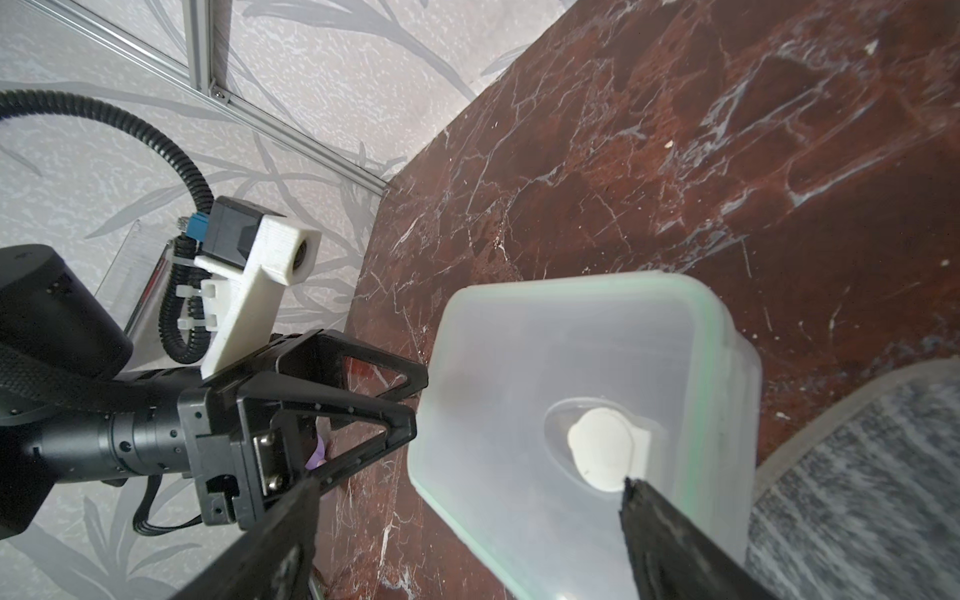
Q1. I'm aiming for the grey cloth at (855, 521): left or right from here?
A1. right

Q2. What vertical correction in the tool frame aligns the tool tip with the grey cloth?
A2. down by 33 mm

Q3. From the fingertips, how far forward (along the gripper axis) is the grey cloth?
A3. 15 mm

